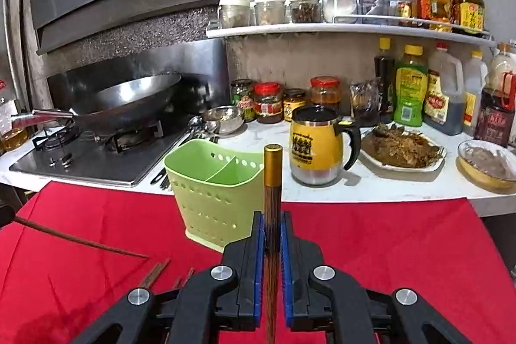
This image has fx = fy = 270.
Query: From where the camera stands, is the green perforated utensil holder or the red cloth closer?
Result: The red cloth
Query: Edge to edge, how wide is the yellow mug?
Result: 12.6 cm
